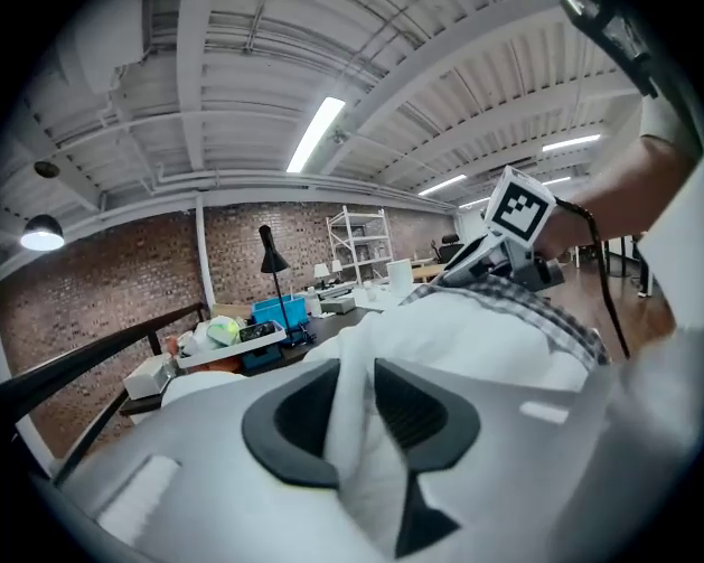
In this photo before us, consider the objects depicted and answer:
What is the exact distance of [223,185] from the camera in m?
2.071

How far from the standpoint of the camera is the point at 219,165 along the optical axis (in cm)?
188.2

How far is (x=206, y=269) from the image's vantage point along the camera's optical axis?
6.343 feet

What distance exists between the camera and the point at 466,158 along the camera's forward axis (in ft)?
9.534

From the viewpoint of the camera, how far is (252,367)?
51.4cm

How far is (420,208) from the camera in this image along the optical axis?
485.8cm

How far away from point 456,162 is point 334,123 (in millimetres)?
3095

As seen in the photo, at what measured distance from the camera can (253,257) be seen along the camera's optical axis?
7.963ft

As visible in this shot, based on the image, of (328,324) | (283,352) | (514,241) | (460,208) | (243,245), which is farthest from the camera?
(460,208)

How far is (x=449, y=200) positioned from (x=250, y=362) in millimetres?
6511

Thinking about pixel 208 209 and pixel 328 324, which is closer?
pixel 328 324

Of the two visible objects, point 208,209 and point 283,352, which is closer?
point 283,352

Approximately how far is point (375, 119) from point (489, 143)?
2.856 metres

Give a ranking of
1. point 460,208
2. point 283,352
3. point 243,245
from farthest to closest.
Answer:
point 460,208 > point 243,245 > point 283,352

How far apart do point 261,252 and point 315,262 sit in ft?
3.073

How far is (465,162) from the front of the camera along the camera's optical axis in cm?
311.0

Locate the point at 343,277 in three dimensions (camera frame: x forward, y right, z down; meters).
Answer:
(3.256, -0.172, -0.087)

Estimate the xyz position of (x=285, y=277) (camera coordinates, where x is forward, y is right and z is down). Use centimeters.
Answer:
(270.9, -109.3, -7.2)

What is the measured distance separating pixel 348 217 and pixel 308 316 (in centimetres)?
210.5

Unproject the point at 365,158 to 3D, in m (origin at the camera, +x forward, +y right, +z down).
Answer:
(2.762, 0.240, -2.327)

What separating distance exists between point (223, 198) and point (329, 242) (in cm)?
197.9

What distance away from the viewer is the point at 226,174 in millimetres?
1723
